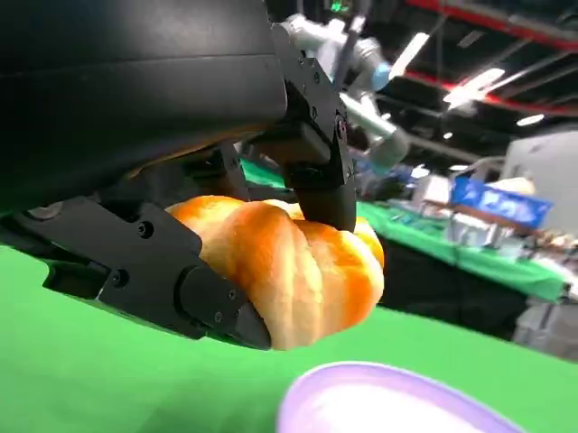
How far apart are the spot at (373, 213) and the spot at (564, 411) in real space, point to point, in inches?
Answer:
25.8 in
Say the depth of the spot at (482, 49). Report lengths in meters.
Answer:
4.821 m
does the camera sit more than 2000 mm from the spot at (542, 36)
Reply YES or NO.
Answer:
YES
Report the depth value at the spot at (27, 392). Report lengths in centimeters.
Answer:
18.9 cm
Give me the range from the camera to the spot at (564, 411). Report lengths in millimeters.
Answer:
356 mm
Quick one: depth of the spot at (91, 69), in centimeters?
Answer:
5.4 cm
